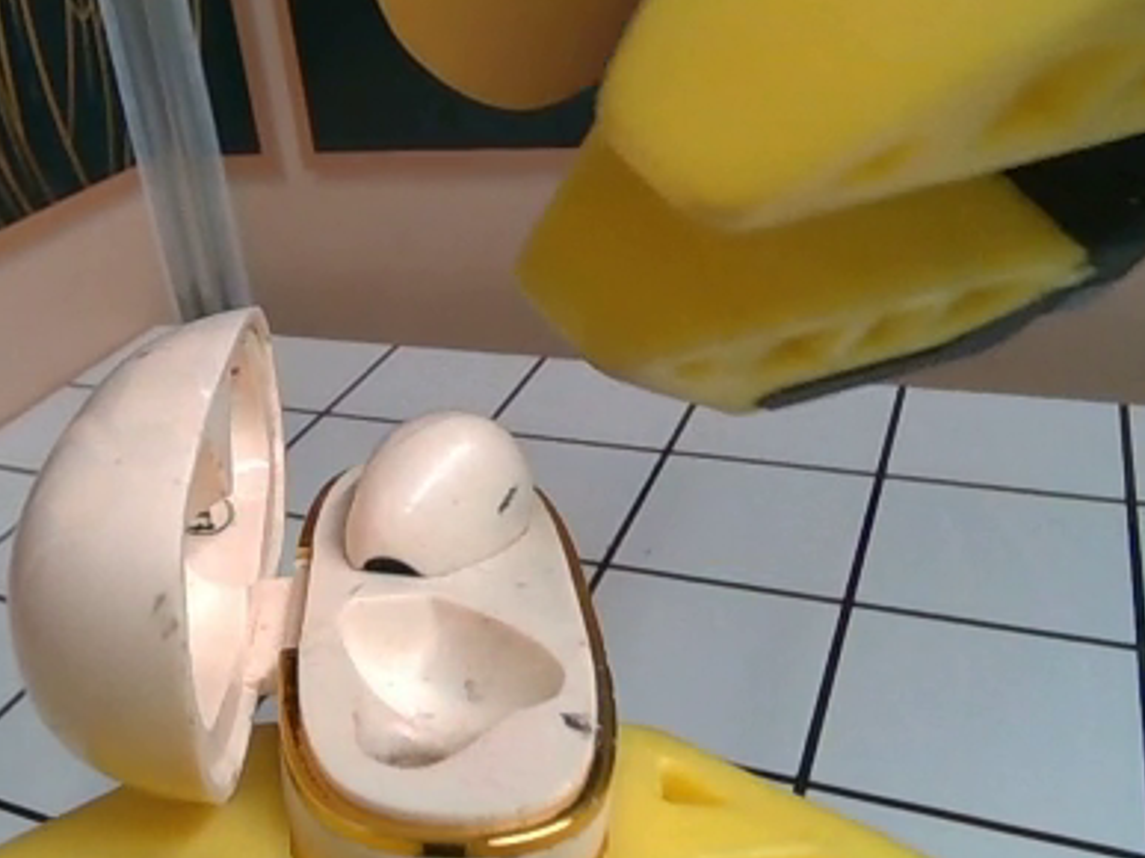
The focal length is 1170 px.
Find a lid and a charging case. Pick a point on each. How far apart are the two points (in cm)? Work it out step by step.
Lid: pixel (149, 599), depth ≈ 6.6 cm
Charging case: pixel (445, 711), depth ≈ 8.0 cm
Gap in the image plane ≈ 2.0 cm
Depth gap = 8.0 - 6.6 = 1.4 cm
Distance = sqrt(gap in the image plane^2 + depth gap^2) = sqrt(2.0^2 + 1.4^2) = 2.4 cm
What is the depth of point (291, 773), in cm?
7.2
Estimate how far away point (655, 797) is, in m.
0.076
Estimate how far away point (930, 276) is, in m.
0.119
